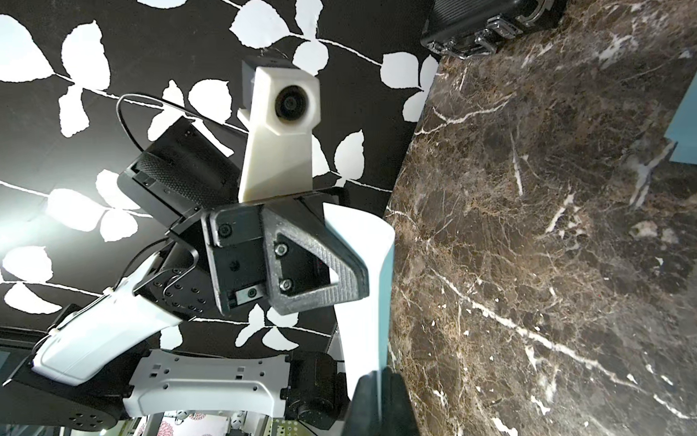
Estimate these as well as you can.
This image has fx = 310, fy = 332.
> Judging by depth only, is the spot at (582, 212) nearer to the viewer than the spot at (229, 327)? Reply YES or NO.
YES
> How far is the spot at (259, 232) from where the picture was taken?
19.4 centimeters
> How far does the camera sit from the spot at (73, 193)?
64.5 centimeters
